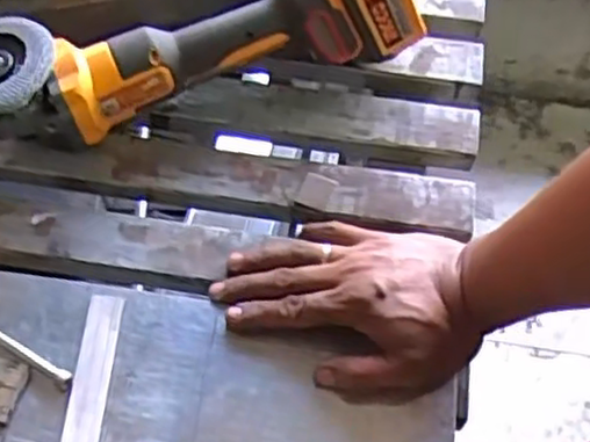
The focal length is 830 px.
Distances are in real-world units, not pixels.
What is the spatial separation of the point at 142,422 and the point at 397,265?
207 mm

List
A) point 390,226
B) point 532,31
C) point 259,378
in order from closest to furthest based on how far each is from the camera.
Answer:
point 259,378 → point 390,226 → point 532,31

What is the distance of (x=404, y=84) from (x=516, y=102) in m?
1.174

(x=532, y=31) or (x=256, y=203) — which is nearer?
(x=256, y=203)

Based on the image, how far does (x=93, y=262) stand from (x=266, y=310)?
0.460ft

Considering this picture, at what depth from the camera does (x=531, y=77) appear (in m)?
1.799

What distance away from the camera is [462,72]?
2.422 ft

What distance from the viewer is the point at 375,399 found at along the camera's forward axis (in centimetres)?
57.6

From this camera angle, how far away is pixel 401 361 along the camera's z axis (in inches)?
21.65

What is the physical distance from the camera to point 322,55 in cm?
69.2

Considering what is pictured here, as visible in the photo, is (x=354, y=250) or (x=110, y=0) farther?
(x=110, y=0)

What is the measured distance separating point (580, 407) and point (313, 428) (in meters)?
1.073

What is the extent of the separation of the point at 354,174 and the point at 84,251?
223 mm

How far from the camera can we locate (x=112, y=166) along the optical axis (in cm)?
65.9

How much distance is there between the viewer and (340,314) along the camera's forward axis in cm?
56.5

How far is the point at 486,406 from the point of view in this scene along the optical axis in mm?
1468

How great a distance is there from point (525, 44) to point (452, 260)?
48.64 inches

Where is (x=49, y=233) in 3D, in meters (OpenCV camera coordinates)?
(-0.189, 0.010, 0.627)

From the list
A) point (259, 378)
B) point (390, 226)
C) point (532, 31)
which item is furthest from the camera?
point (532, 31)

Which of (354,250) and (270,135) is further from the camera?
(270,135)

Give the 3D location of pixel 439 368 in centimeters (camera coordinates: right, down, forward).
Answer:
(9.8, 10.0, 56.0)

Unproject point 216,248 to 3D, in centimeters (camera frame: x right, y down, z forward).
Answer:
(-6.0, 2.2, 62.9)

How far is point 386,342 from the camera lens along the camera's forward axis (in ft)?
1.843
